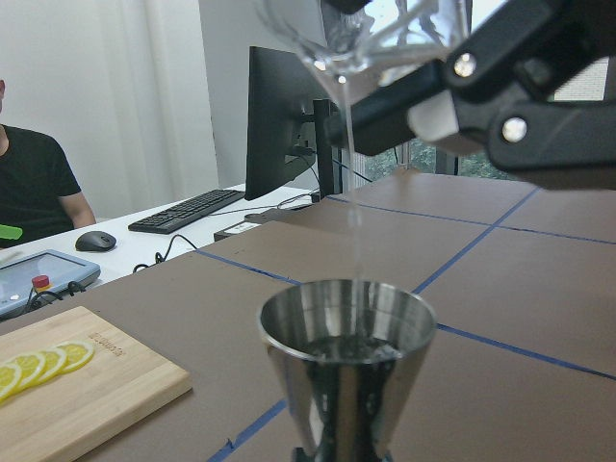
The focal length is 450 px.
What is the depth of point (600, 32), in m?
0.094
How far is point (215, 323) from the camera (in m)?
0.552
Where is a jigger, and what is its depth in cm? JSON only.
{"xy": [347, 341], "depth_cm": 14.7}
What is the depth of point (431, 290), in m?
0.610
